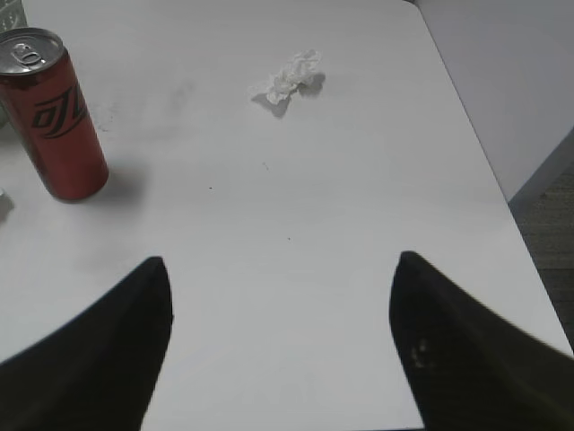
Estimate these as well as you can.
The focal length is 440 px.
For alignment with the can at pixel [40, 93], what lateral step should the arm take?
6.3 in left
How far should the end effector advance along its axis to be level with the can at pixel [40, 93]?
8.1 in
